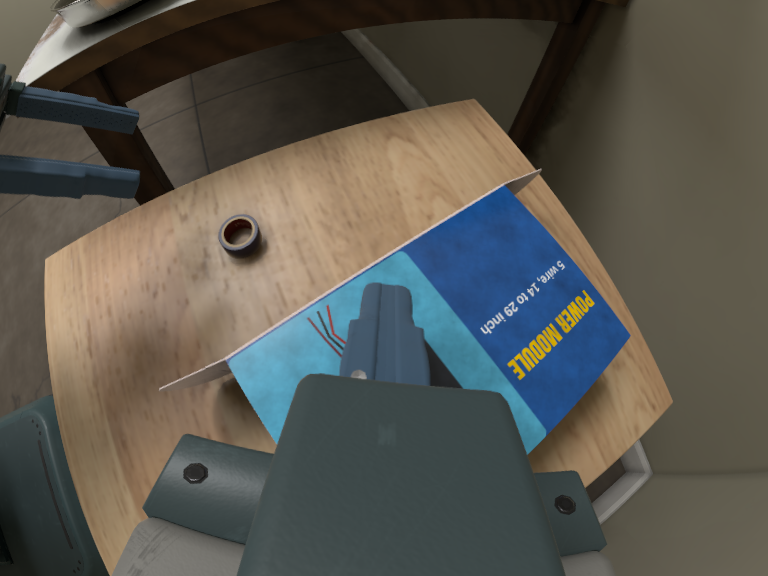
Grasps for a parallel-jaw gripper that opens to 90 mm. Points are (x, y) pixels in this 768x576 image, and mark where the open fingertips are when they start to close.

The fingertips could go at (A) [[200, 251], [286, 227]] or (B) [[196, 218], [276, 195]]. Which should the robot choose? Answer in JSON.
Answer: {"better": "A", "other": "misses"}

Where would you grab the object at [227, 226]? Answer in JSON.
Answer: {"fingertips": [[213, 255], [270, 223]]}

